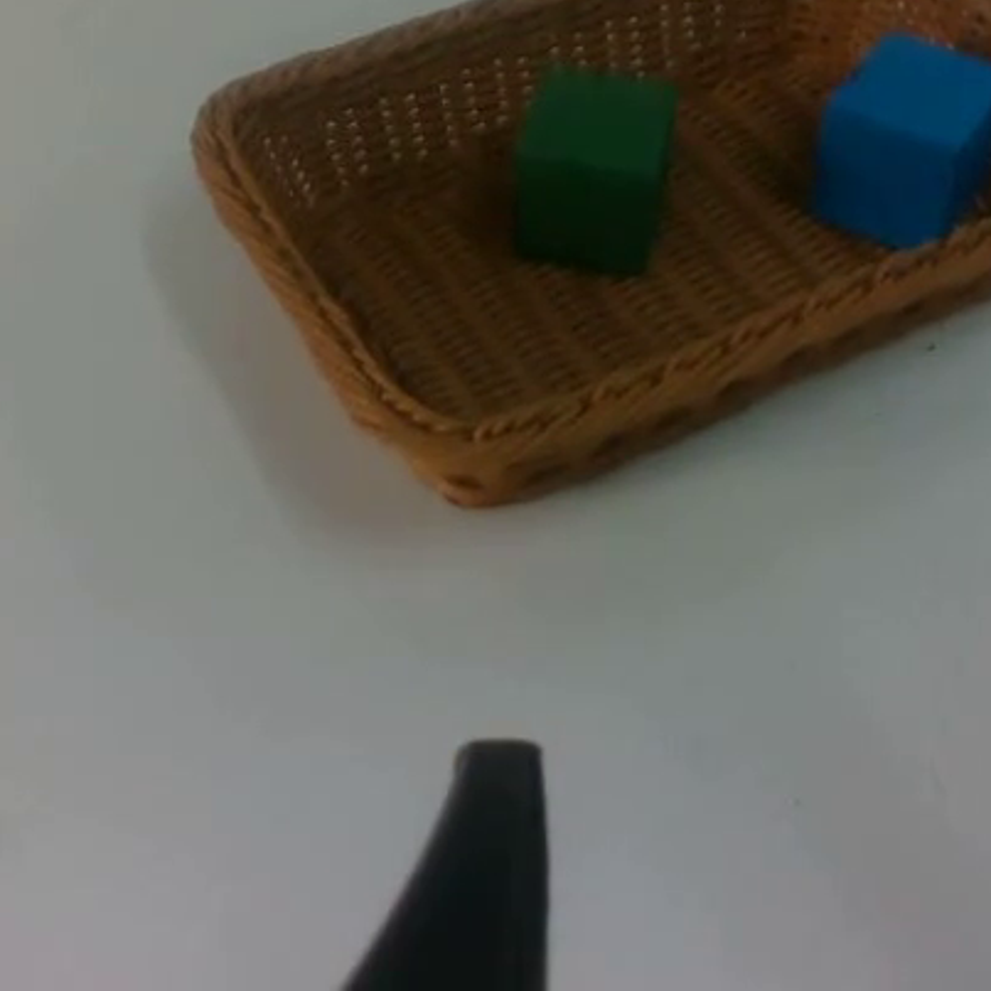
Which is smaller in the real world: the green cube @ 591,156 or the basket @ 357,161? green cube
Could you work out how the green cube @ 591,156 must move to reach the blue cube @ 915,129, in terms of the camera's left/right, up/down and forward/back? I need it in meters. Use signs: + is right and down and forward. [0.109, -0.009, 0.004]
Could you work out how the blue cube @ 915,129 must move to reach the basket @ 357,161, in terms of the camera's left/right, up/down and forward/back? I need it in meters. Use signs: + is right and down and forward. [-0.190, 0.002, 0.048]
